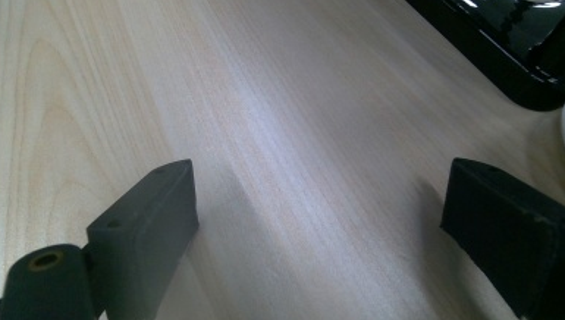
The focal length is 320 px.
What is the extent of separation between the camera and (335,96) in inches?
4.98

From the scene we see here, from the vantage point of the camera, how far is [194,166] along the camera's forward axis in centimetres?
11.5

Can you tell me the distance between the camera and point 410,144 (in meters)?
0.114

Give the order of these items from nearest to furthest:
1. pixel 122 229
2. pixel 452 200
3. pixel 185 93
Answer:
pixel 122 229
pixel 452 200
pixel 185 93

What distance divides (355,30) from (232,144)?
79 millimetres

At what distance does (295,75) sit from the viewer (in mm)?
133

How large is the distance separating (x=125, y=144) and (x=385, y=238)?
0.321 feet

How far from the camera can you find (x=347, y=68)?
133 mm

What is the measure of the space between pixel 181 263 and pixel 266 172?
0.130 feet

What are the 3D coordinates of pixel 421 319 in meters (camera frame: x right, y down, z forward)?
(0.039, 0.044, 0.088)

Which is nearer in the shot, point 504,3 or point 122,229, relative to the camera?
point 122,229

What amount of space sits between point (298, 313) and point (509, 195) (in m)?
0.061

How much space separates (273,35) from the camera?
0.145 meters

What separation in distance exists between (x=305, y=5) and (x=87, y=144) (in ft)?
0.375

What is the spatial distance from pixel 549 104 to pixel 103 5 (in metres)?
0.203

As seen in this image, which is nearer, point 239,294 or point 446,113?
point 239,294

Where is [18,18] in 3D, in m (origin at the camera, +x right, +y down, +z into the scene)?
(-0.128, -0.069, 0.158)

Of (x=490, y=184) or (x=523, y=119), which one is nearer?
(x=490, y=184)

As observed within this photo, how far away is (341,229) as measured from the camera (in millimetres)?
101

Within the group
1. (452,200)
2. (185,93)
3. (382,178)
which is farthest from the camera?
(185,93)

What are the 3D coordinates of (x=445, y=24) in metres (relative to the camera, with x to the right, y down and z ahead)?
(0.071, -0.059, 0.136)

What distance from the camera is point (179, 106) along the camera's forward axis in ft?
0.419

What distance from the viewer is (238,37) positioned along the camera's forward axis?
5.72 inches
